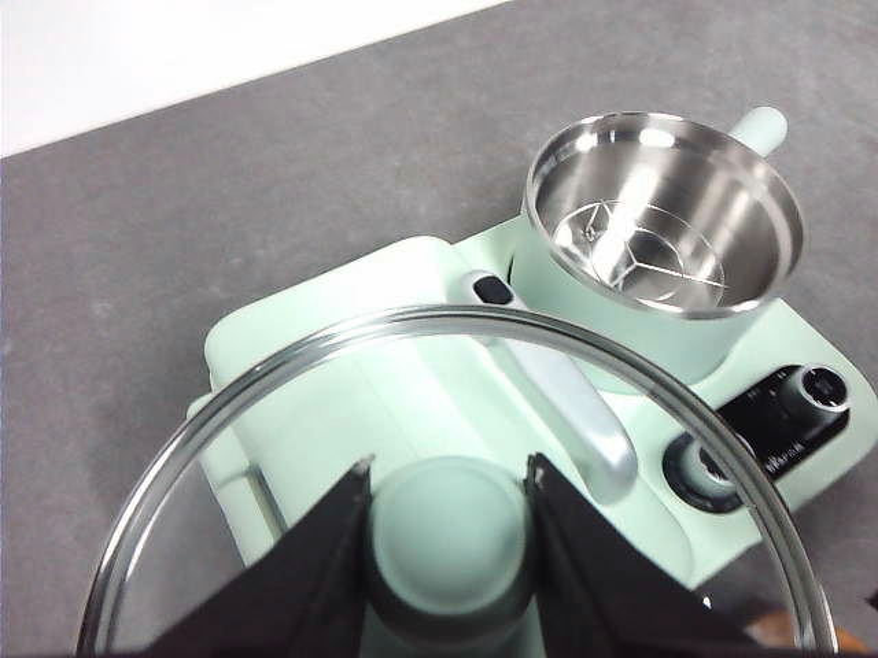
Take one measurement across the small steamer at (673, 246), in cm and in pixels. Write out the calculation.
True size ~ 16.1 cm
Endpoints: (516, 252), (803, 242)
Apparent size = sqrt((803 - 516)**2 + (252 - 242)**2) = 287 px
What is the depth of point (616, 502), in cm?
30.6
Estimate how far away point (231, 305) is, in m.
0.47
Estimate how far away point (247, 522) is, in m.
0.31
